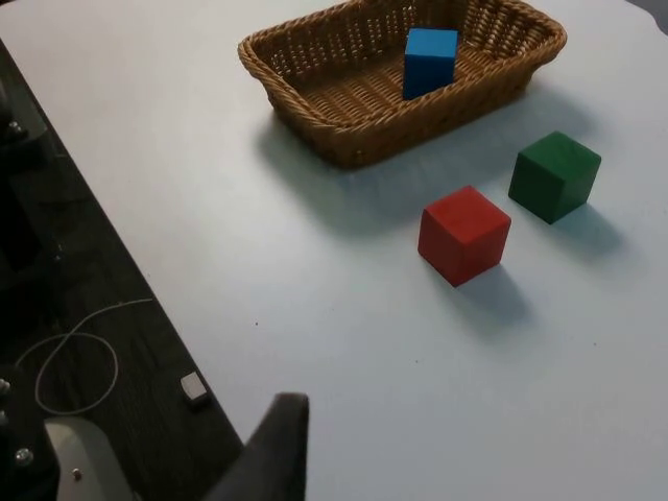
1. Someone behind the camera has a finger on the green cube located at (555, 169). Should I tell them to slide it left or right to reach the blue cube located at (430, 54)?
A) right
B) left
B
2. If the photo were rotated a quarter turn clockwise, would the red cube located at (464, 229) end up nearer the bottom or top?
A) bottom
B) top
A
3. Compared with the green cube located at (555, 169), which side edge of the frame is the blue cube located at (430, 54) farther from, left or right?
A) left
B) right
B
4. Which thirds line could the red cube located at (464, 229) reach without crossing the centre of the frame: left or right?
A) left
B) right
B
